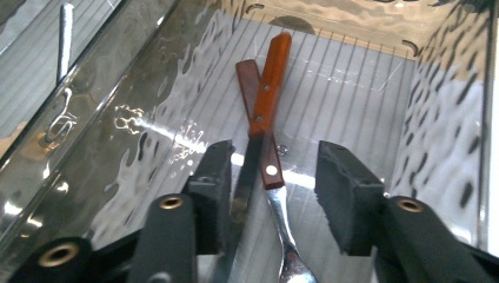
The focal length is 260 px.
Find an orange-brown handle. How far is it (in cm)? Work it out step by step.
Pixel: (275, 63)
Endpoints: (260, 82), (281, 87)
Apparent size = sqrt((281 - 260)**2 + (87 - 82)**2) = 22 px
Physical size ~ 1.5 cm
Depth = focal length * physical size / apparent size = 260 * 1.5 / 22 = 17.7 cm
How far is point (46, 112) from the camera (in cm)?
10.7
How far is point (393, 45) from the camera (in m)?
0.206
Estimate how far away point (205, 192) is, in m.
0.071
